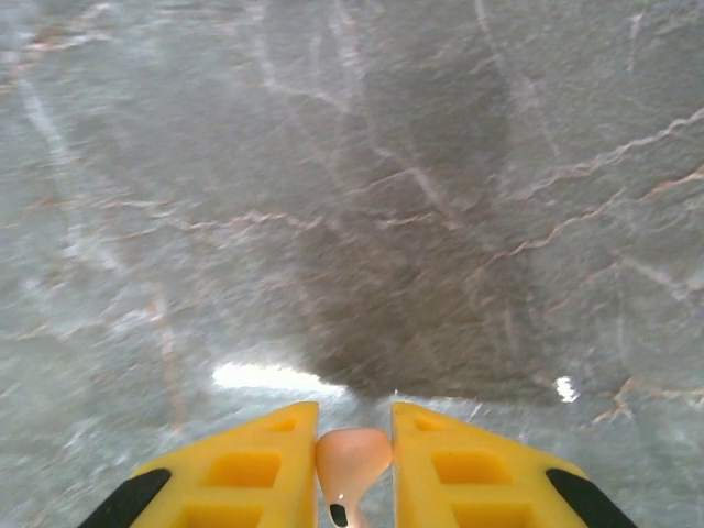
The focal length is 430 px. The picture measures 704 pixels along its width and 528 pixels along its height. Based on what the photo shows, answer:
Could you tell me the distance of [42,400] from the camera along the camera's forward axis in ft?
0.395

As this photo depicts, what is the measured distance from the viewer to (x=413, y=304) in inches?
3.70

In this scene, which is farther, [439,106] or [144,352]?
[144,352]

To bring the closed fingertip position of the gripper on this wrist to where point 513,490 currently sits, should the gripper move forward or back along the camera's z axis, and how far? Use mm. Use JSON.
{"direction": "back", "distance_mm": 35}

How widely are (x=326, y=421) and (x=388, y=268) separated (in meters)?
0.044

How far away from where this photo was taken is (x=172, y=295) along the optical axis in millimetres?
103

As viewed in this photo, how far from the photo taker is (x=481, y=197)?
0.085m

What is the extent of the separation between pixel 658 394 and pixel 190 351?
108 millimetres

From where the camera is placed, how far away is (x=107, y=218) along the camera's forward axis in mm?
99

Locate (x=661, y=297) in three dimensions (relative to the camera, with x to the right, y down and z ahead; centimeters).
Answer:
(6.1, 0.7, 8.5)

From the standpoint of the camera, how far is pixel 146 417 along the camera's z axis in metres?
0.116

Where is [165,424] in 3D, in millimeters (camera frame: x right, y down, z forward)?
(-52, 44, 116)

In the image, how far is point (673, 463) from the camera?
0.096 meters

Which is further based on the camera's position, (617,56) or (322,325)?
(322,325)

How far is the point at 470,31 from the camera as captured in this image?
0.250ft

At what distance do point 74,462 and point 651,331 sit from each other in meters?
0.156

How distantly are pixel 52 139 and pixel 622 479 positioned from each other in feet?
0.498

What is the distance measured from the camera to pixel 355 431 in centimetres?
9.4

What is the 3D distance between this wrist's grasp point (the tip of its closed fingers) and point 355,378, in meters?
0.011

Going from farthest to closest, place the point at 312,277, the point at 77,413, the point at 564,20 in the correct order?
the point at 77,413, the point at 312,277, the point at 564,20

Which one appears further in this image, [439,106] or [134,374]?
[134,374]

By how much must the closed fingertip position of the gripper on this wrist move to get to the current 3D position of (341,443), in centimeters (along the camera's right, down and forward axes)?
(-0.4, 0.4, -0.2)

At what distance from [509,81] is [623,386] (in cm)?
6.8

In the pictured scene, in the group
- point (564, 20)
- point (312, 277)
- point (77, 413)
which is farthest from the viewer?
point (77, 413)

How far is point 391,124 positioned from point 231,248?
0.044 m

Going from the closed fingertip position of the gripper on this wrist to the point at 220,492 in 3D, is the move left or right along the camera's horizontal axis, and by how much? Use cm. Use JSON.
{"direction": "left", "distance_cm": 1.9}

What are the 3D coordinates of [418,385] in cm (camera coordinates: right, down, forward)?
(1.4, 2.9, 10.0)
